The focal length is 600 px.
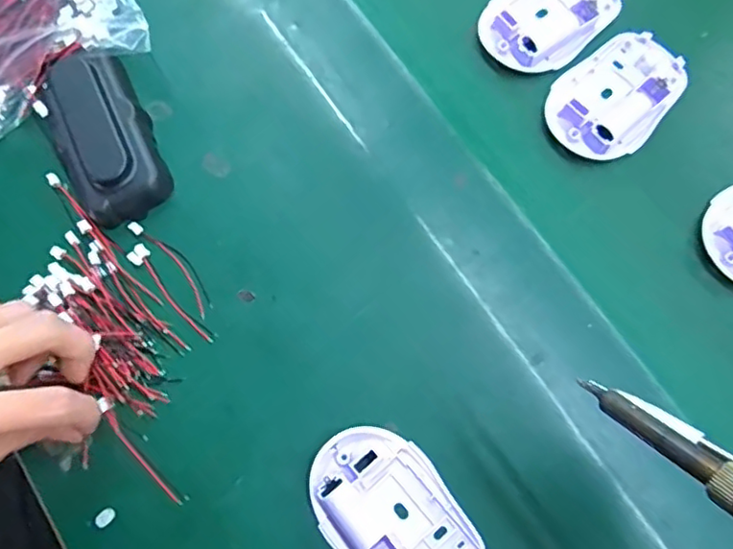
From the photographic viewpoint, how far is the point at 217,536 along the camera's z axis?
1.006ft

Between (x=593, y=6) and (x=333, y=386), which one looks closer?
(x=333, y=386)

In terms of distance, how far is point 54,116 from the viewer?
1.131 ft

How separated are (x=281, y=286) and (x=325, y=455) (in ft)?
0.315

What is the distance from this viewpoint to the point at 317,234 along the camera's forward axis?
1.135 feet

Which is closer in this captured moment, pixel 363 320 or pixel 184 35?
pixel 363 320

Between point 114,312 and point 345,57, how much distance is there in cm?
20.3

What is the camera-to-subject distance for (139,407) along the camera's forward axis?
32.0 centimetres

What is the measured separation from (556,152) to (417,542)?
23.5 centimetres

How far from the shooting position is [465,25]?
0.381 meters

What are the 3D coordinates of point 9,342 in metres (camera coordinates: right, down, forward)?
(-0.164, 0.031, 0.273)

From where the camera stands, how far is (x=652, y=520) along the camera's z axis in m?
0.294

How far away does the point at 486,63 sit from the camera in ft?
1.229

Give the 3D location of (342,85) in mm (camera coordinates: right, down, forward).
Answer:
(-15, -114, 362)

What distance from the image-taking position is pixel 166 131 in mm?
364

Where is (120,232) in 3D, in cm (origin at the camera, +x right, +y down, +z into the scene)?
(-14.3, -2.4, 34.6)

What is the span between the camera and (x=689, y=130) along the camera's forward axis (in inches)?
14.06

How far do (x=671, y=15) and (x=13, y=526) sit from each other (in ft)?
1.719

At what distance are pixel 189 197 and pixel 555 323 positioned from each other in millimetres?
223

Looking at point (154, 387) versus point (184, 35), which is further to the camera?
point (184, 35)

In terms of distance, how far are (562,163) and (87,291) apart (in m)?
0.286
